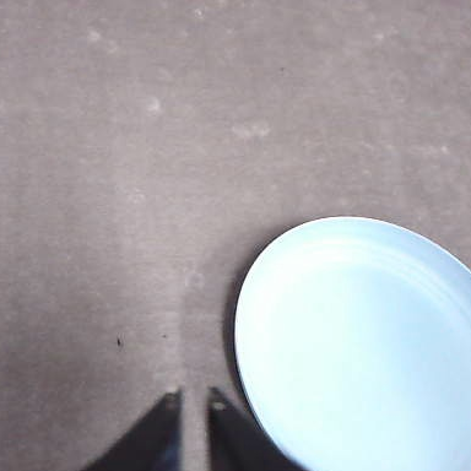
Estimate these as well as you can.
The lateral offset of the plate seen at 383,361 from the gripper fingertips is 12 cm to the right.
The remaining forward travel before the fingers are even with the plate seen at 383,361 is 21 cm.
